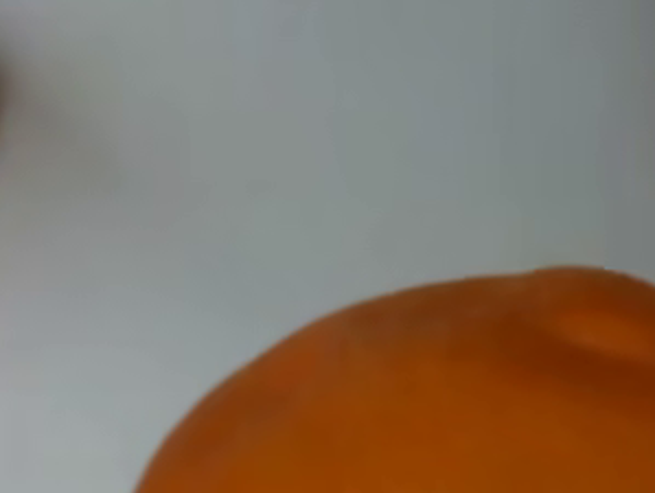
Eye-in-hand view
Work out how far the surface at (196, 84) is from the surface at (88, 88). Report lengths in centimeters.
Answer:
About 2.0 cm
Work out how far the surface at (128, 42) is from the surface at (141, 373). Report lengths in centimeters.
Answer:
About 6.5 cm
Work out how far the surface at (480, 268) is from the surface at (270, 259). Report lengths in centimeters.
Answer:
About 4.2 cm
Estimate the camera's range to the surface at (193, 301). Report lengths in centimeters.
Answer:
About 26.6 cm
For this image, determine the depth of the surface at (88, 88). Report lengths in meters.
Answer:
About 0.263 m
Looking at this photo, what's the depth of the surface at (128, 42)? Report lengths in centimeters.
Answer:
About 26.2 cm
